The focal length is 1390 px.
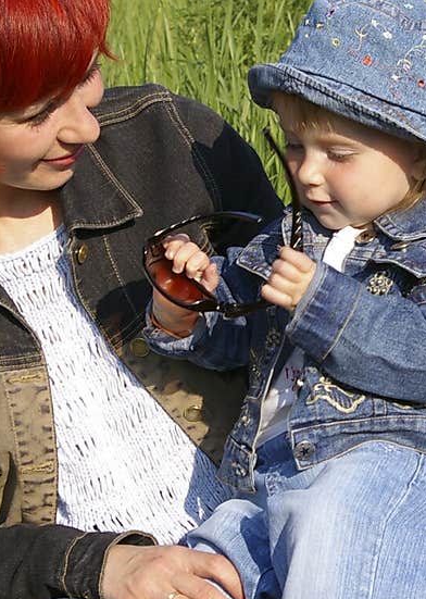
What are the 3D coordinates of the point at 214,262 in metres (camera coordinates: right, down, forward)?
(0.00, -0.06, 2.33)

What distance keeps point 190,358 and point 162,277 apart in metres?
0.18

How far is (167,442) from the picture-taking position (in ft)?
7.93

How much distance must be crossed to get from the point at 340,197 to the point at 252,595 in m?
0.61

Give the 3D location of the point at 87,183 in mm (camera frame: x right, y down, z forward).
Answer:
(-223, -207, 2464)

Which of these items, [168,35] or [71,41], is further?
[168,35]

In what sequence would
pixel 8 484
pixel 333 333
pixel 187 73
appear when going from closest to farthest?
pixel 333 333
pixel 8 484
pixel 187 73

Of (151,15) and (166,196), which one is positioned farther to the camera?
(151,15)

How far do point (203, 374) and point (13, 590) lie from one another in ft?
1.67

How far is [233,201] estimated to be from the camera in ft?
8.31

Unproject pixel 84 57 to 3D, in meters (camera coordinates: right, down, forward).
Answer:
(-0.21, -0.39, 2.21)

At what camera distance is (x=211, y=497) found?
7.84ft

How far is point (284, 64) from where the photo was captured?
218 cm

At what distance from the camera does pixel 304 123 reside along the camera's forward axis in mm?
2193

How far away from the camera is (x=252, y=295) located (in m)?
2.31

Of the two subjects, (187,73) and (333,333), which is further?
(187,73)

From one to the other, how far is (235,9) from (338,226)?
2082mm

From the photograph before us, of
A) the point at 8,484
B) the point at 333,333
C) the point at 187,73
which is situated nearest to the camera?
the point at 333,333

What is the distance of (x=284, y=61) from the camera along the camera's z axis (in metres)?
2.20

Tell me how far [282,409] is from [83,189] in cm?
55

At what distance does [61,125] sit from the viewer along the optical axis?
7.45 ft

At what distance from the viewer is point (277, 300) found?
6.56 feet

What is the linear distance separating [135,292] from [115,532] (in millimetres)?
443
